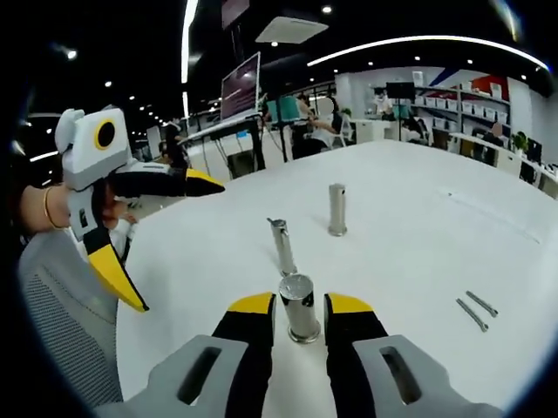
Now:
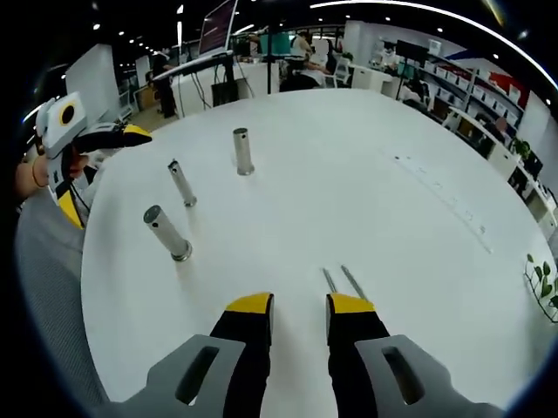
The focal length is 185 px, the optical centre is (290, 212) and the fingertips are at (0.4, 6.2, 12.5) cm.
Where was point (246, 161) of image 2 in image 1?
[341, 219]
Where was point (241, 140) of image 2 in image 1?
[339, 196]
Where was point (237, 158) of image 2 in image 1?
[331, 217]
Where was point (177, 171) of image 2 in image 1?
[284, 231]
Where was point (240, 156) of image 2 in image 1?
[335, 214]
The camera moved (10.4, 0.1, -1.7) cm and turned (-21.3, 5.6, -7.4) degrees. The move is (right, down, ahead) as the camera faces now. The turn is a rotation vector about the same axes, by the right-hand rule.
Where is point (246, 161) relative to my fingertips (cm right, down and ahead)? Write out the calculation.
Same point in image 1: (341, 219)
Lens distortion: small
Corrected for the turn = (341, 219) rotated by (21.3, -5.6, 7.4) degrees = (327, 154)
Disparity in x = 327 - 246 = 81 px
Pixels from centre = 327 - 290 = 37 px
Depth = (focal length × move right - pixels from centre × move ahead) / disparity = (185 × 10.4 - 37 × (-1.7)) / 81 = (1924 - (-62.9)) / 81 = 1986.9 / 81 = 24.5 cm
Right of the camera ≈ -6.1 cm
Down from the camera ≈ -7.1 cm
From the fingertips = (right, down, depth) - fingertips = (-6.1, -7.1, 24.5) - (0.4, 6.2, 12.5) = (-6.5, -13.3, 12.0) cm
Would the fingertips close on that exact spot? no
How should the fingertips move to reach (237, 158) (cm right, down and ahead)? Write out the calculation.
Same point in image 1: (331, 217)
Lens distortion: small
Corrected for the turn = (331, 217) rotated by (21.3, -5.6, 7.4) degrees = (318, 151)
Disparity in x = 318 - 237 = 81 px
Pixels from centre = 318 - 290 = 28 px
Depth = (focal length × move right - pixels from centre × move ahead) / disparity = (185 × 10.4 - 28 × (-1.7)) / 81 = (1924 - (-47.6)) / 81 = 1971.6 / 81 = 24.3 cm
Right of the camera ≈ -7.4 cm
Down from the camera ≈ -7.7 cm
From the fingertips = (right, down, depth) - fingertips = (-7.4, -7.7, 24.3) - (0.4, 6.2, 12.5) = (-7.8, -13.9, 11.8) cm
Would the fingertips close on that exact spot? no
